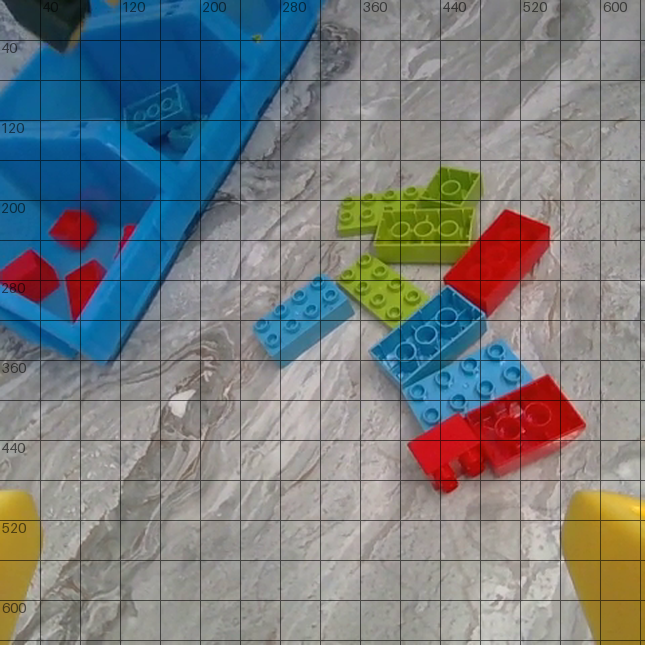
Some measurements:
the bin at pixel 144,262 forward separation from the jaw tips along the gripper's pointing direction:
31.8cm
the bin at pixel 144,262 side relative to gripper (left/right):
left
